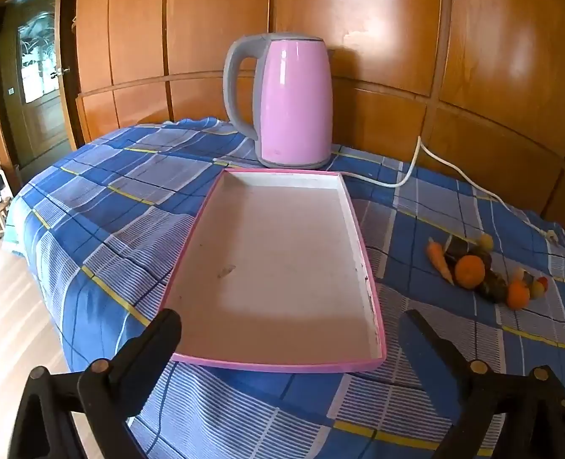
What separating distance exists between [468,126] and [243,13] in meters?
0.594

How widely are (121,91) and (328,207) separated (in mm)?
988

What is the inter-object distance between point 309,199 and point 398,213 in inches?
5.43

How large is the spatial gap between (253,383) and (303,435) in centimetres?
5.9

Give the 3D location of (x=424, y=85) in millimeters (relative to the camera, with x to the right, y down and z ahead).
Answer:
(296, -304, 422)

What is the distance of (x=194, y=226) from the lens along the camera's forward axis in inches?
11.35

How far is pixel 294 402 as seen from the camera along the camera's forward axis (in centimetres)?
16.7

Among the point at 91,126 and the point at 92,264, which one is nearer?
the point at 92,264

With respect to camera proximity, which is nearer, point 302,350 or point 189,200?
point 302,350

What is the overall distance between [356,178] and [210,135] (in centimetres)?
39.0

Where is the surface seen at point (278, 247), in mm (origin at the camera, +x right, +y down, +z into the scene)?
(-4, 21, 302)

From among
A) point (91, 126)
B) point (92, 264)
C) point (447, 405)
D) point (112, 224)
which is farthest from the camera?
point (91, 126)

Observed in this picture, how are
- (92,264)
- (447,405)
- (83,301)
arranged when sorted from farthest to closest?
(92,264) > (83,301) > (447,405)

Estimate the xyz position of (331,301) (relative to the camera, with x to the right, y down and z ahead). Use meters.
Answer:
(0.047, 0.070, 0.242)

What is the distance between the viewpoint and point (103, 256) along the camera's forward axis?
0.282 meters

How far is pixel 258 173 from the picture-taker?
1.310ft

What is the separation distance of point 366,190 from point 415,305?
0.220 m

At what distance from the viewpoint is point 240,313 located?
230mm

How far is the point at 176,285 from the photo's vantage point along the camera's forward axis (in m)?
0.235

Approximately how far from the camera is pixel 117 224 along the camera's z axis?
0.339m

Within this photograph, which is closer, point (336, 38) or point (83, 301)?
point (83, 301)

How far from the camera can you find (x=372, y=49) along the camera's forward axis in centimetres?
42.6

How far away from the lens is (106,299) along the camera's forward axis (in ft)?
0.764
